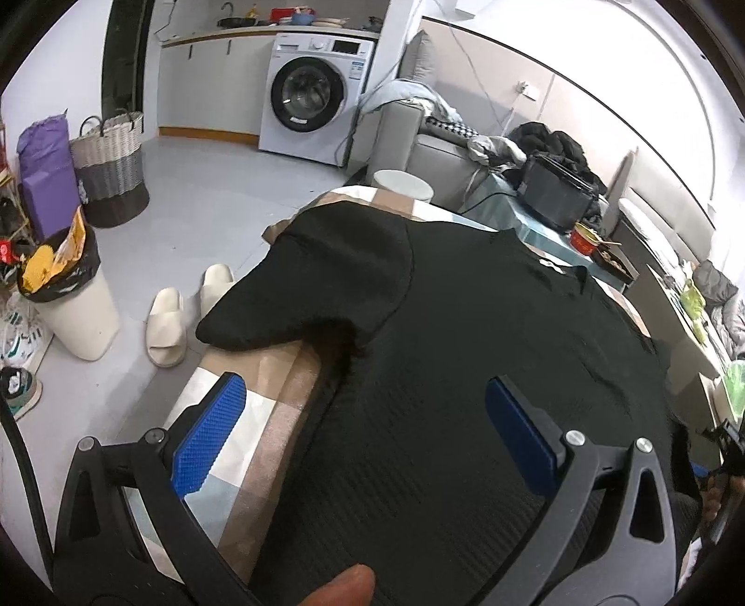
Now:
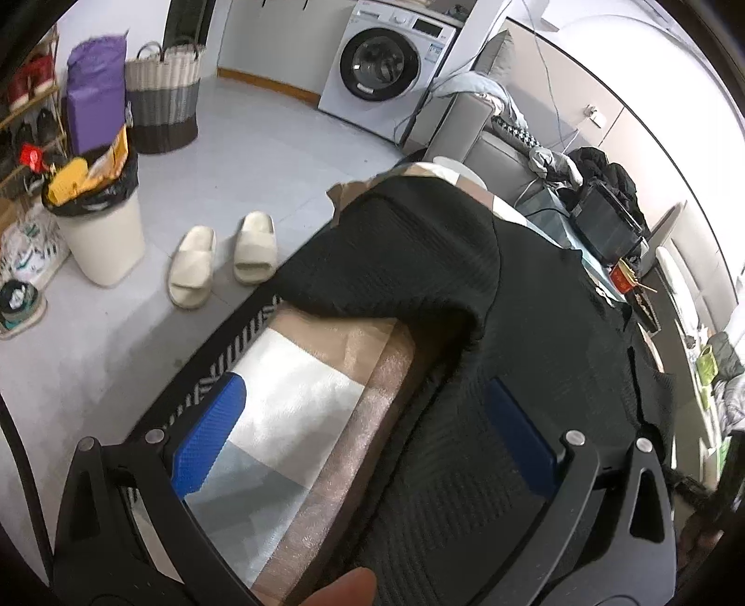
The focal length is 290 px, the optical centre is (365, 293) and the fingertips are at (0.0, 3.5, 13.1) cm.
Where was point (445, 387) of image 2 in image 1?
[342, 391]
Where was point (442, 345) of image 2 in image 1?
[337, 355]
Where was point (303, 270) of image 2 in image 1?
[219, 314]
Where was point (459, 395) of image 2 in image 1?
[362, 395]
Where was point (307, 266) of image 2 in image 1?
[222, 310]
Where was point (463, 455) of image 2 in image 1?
[372, 446]
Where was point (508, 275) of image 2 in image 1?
[421, 275]
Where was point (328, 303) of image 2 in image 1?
[236, 338]
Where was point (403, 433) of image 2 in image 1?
[307, 436]
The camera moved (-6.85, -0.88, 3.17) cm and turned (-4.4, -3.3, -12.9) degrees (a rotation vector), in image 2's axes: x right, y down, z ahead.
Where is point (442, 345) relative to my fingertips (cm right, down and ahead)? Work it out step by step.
Match in image 1: (337, 355)
Lens distortion: small
Without the rotation = (337, 355) rotated by (4.4, 3.3, 12.9) degrees = (343, 326)
Disparity in x = 343 - 442 = -99 px
Pixels from centre = 343 - 365 = -22 px
Depth = (focal length × move right - pixels from centre × move ahead) / disparity = (290 × (-6.85) - (-22) × 3.17) / (-99) = (-1986.5 - (-69.74)) / (-99) = -1916.76 / (-99) = 19.4 cm
Right of the camera ≈ 5.3 cm
Down from the camera ≈ 3.6 cm
From the fingertips = (right, down, depth) - fingertips = (5.3, 3.6, 19.4) - (0.0, 3.5, 13.1) = (5.3, 0.1, 6.3) cm
Between the fingers? no
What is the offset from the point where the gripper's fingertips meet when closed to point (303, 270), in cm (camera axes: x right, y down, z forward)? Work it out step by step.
Match in image 1: (219, 314)
Lens distortion: too large to triangulate
Depth by eye ≈ 19.7 cm
Right of the camera = (x - centre x) × depth / focal length = (303 - 365) × 19.7 / 290 = -4.2 cm
Down from the camera = (y - centre y) × depth / focal length = (270 - 293) × 19.7 / 290 = -1.6 cm
From the fingertips = (right, down, depth) - fingertips = (-4.2, -1.6, 19.7) - (0.0, 3.5, 13.1) = (-4.2, -5.1, 6.6) cm
Between the fingers? no
